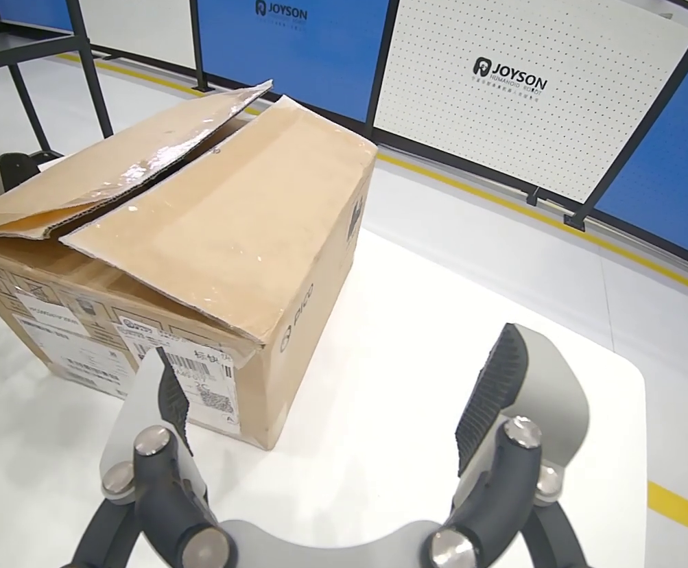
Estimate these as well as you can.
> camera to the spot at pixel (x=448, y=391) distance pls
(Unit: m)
About 0.367 meters.
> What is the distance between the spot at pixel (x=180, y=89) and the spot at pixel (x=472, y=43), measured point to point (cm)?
About 209.6 centimeters.
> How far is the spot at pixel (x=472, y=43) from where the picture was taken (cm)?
About 187.7 centimeters from the camera.
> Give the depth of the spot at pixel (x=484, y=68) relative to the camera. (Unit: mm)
I'd say 1918 millimeters.
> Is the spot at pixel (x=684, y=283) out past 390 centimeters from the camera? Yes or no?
No
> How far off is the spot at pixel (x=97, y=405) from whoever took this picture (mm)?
Looks like 296 millimeters.
